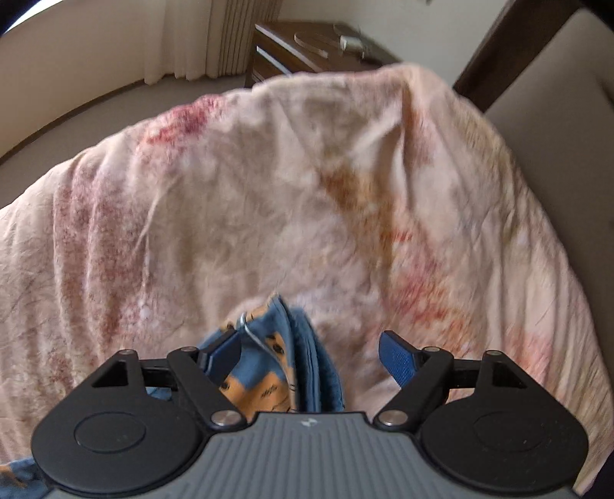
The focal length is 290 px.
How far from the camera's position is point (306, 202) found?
9.43 inches

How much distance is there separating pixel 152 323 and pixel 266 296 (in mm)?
92

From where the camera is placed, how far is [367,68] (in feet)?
1.968

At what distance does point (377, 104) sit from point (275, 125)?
165 mm

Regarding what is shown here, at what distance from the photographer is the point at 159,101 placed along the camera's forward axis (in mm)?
1004

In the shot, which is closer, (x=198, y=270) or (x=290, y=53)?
(x=198, y=270)

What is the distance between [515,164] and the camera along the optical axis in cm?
38.7

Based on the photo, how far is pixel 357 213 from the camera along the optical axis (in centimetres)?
26.1

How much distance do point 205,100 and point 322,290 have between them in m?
0.220

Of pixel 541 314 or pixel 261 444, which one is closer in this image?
pixel 261 444

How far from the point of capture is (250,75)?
0.762m

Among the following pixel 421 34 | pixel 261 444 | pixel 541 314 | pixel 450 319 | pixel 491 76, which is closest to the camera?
pixel 261 444

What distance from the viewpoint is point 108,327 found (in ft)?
0.560

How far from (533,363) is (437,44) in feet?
2.833

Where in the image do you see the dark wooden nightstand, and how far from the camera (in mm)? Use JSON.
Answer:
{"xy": [307, 45], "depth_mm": 585}

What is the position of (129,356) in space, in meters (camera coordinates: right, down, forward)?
(-0.063, 0.032, 0.081)

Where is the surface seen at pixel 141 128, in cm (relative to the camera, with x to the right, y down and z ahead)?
(-16.9, -13.4, 22.4)

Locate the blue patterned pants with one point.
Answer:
(284,369)

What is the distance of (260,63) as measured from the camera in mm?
692
